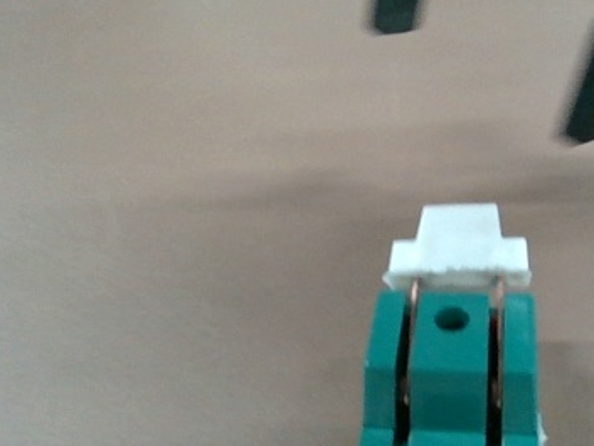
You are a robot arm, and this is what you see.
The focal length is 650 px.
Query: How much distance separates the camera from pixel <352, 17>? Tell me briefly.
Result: 18.6 inches.
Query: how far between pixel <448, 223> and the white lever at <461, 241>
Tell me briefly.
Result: Approximately 0.4 inches.
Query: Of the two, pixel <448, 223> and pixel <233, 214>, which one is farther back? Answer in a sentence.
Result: It's pixel <233, 214>.
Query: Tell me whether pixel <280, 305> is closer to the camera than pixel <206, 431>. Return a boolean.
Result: false
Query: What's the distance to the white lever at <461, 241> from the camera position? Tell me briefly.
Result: Around 7.1 inches.
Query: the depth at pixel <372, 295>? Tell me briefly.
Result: 9.4 inches from the camera.
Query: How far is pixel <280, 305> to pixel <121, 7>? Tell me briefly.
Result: Roughly 15.6 inches in a straight line.
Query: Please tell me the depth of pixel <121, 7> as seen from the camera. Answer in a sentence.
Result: I'd say 22.1 inches.
